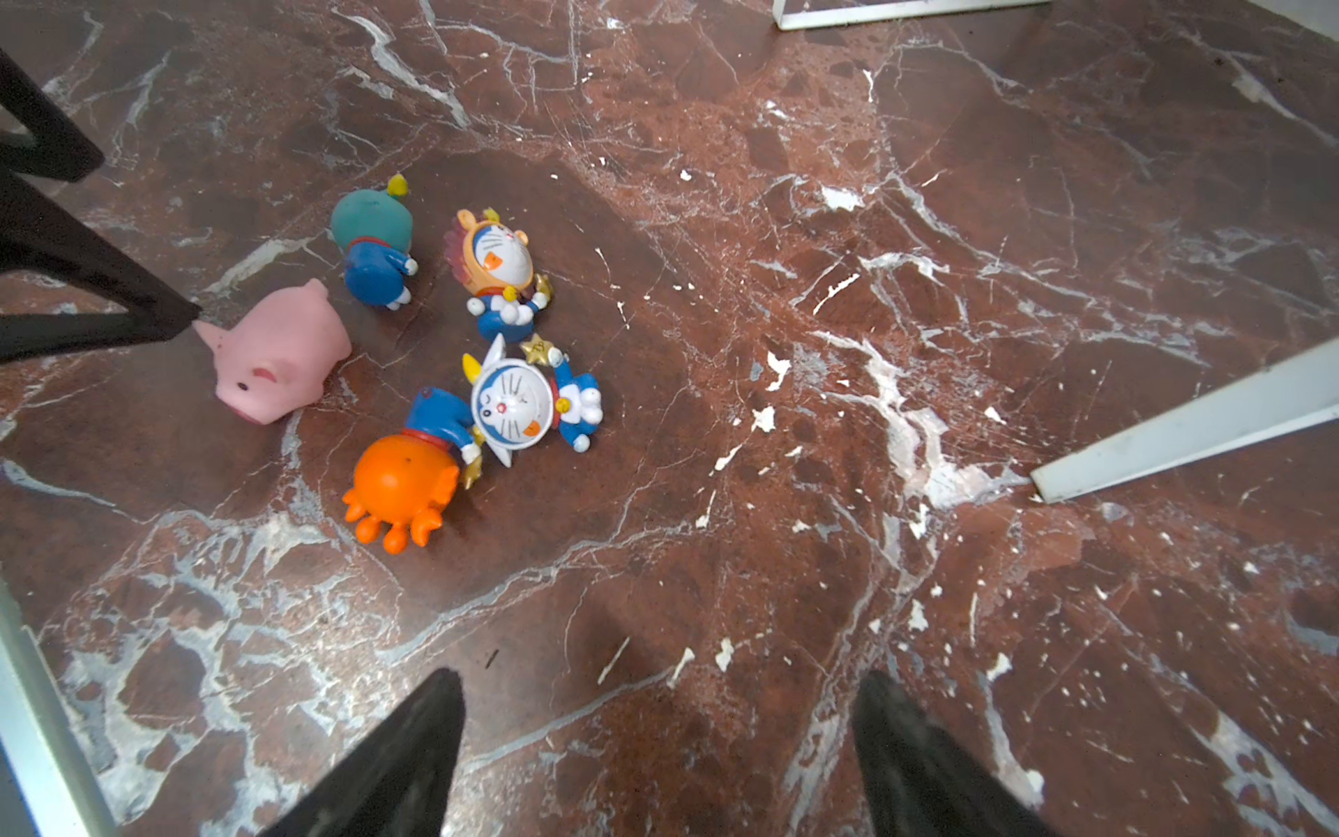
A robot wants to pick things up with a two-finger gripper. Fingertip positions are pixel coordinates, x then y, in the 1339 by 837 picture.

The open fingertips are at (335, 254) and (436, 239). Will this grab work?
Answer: Yes

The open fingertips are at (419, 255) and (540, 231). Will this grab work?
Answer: No

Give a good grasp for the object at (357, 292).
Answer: [[323, 268], [449, 248]]

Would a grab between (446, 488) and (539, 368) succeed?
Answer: No

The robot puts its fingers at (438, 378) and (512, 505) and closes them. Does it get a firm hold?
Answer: Yes

